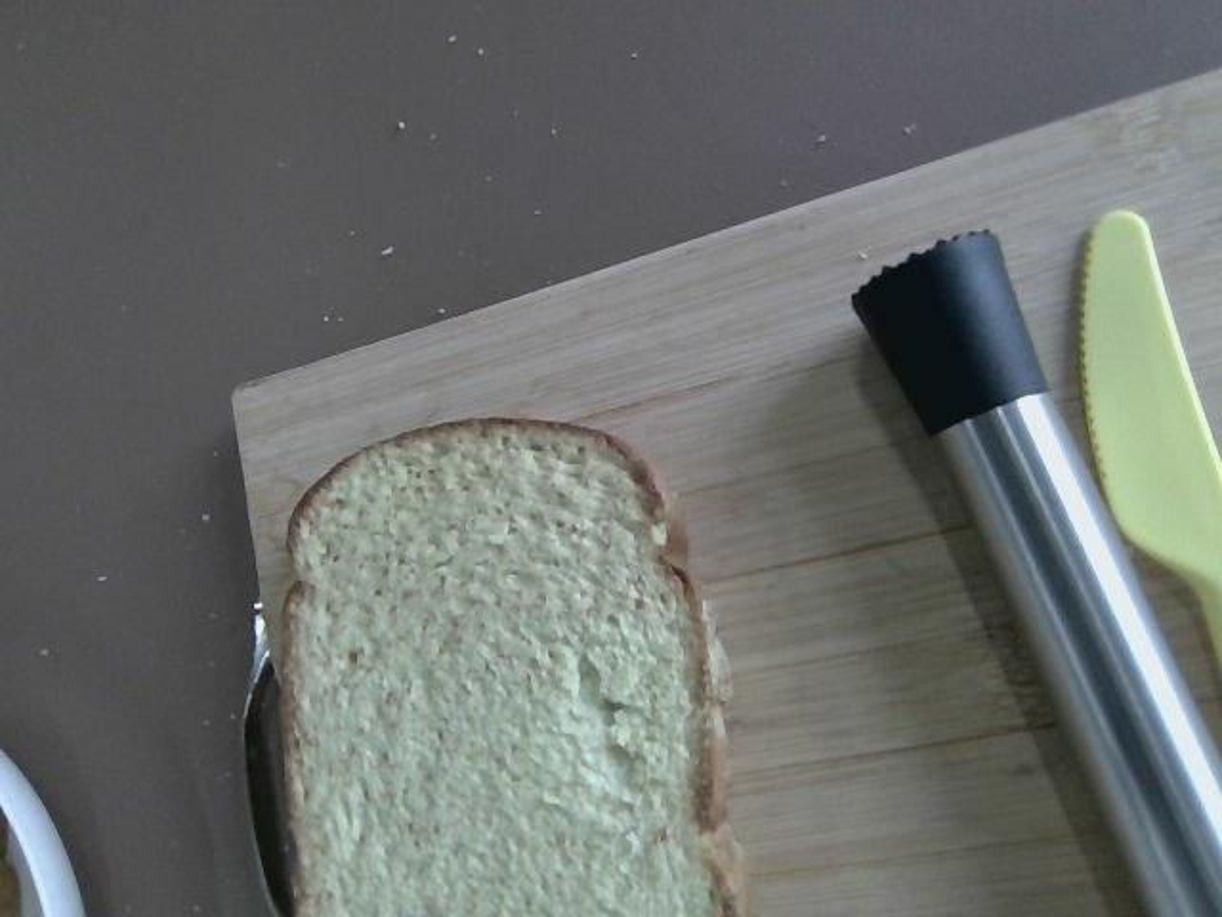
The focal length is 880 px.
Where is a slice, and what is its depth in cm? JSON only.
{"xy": [506, 682], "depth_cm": 21.0}
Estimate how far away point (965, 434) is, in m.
0.184
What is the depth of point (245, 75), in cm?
29.9
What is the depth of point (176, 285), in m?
0.297
